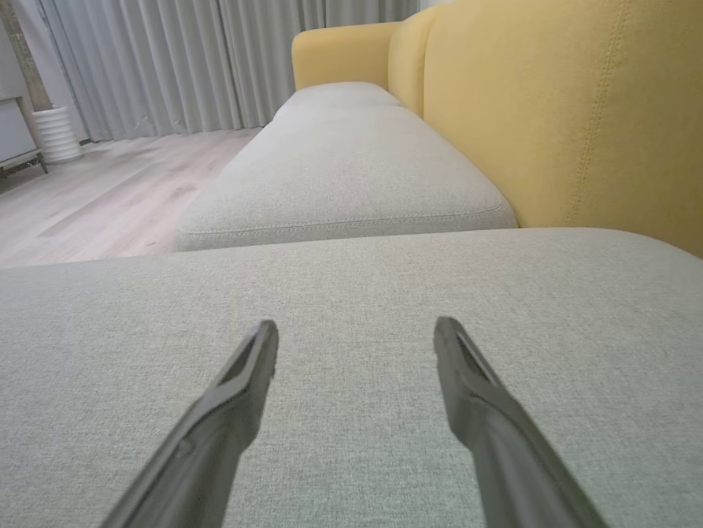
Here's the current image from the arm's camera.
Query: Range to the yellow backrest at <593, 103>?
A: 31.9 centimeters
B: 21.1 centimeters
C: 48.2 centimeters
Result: C: 48.2 centimeters
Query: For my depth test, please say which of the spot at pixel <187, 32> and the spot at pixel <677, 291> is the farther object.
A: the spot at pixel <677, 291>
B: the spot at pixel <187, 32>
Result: B: the spot at pixel <187, 32>
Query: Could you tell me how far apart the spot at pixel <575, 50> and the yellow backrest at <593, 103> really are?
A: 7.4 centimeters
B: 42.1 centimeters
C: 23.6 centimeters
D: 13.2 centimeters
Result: A: 7.4 centimeters
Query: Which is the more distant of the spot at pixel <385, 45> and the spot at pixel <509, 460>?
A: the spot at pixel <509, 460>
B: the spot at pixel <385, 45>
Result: B: the spot at pixel <385, 45>
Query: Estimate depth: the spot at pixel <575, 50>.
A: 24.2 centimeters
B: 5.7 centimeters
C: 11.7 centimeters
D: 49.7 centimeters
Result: D: 49.7 centimeters
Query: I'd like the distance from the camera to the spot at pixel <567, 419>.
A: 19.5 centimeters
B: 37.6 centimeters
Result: A: 19.5 centimeters
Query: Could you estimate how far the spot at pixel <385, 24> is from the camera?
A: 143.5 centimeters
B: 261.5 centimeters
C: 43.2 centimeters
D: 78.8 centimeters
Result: B: 261.5 centimeters
